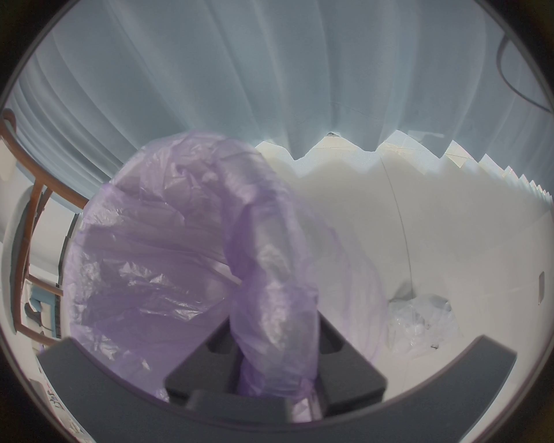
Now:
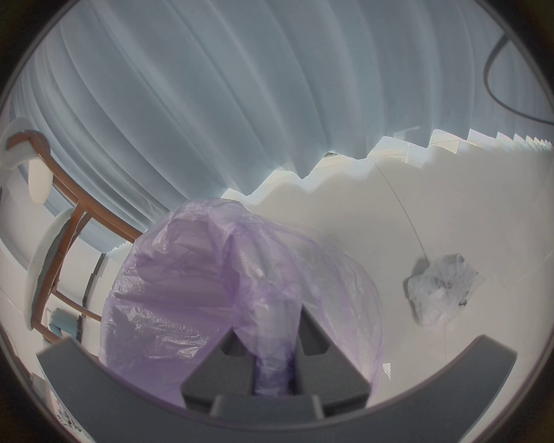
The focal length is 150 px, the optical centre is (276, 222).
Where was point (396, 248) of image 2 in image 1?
[385, 266]
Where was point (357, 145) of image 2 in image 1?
[369, 135]
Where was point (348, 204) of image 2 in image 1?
[344, 202]
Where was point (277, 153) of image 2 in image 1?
[269, 122]
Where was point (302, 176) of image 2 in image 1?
[296, 157]
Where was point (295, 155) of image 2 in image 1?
[292, 131]
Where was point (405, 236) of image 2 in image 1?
[397, 254]
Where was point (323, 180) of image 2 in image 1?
[318, 165]
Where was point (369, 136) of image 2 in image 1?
[384, 128]
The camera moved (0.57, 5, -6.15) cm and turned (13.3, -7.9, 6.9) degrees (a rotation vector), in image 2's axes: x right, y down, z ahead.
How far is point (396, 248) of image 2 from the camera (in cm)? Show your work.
In image 1: (385, 266)
Lens distortion: too large to triangulate
Depth by eye ≈ 24.1 cm
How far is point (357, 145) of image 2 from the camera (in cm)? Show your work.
In image 1: (369, 135)
Lens distortion: too large to triangulate
Depth by eye ≈ 34.6 cm
